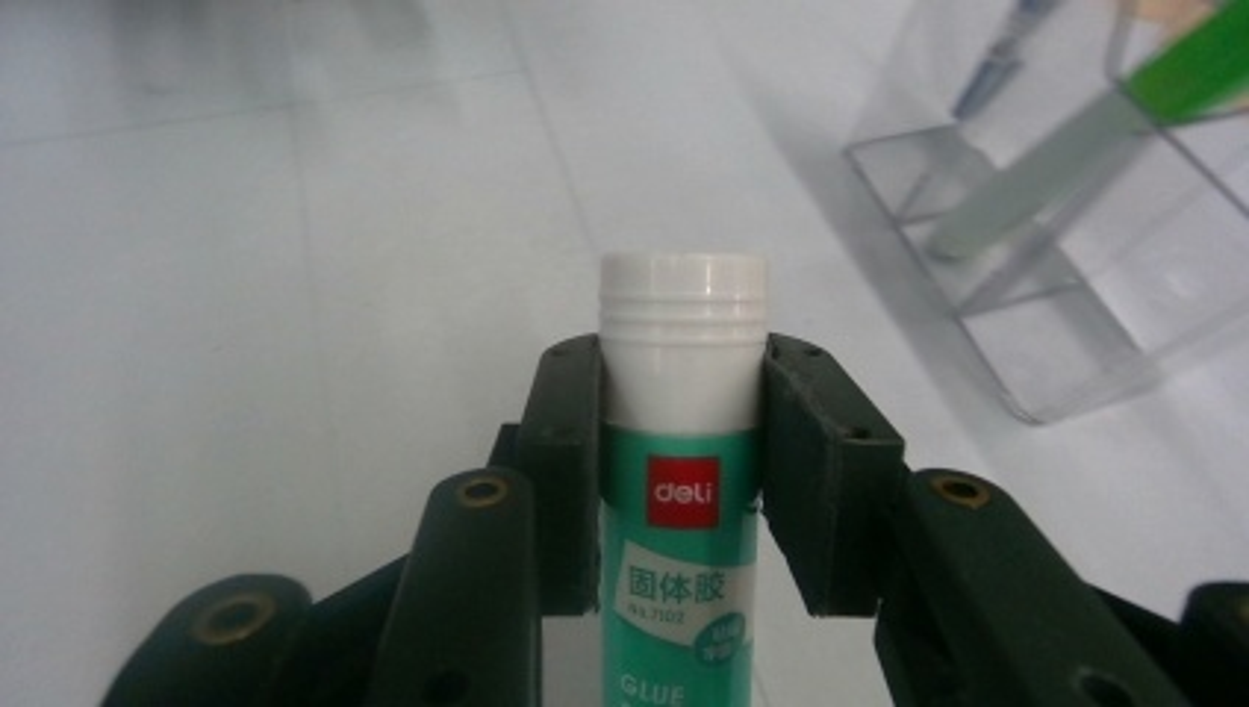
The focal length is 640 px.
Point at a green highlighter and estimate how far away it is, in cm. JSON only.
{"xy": [1194, 78], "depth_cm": 14.1}
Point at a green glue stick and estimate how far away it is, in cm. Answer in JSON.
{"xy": [681, 331], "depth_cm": 9.2}
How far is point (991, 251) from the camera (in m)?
0.193
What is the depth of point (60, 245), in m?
0.202
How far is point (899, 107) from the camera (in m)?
0.215
